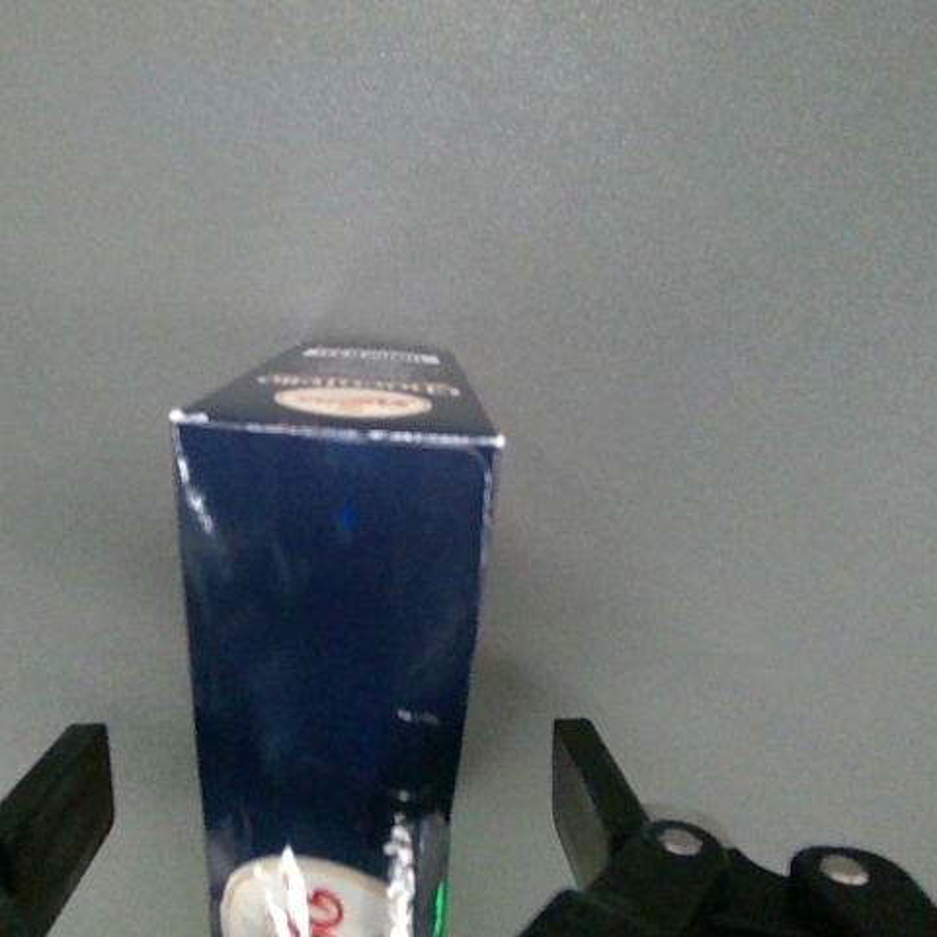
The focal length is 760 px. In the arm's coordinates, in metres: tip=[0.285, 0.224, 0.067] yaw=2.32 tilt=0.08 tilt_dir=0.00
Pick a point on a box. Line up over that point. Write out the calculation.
Box: at (336, 586)
Spot straight below the gripper: (324, 721)
Error right in the image ≈ 0.009 m
Error up in the image ≈ 0.048 m
Image right, in the arm's axes = (cos(yaw), sin(yaw)) = (cos(2.32), sin(2.32)) = (-0.681, 0.732)
Image up, in the arm's axes = (-sin(yaw), cos(yaw)) = (-0.732, -0.681)
Move = error right × image right + error up × image up = 0.009 × (-0.681, 0.732) + 0.048 × (-0.732, -0.681) = (-0.041, -0.026) m
New position = tip + move = (0.285, 0.224) + (-0.041, -0.026) = (0.244, 0.198) m
Distance to move = √((-0.041)² + (-0.026)²) = 0.049 m
Lined up to begin with (within 0.02 m)? 0.049 ≥ 0.02, so no
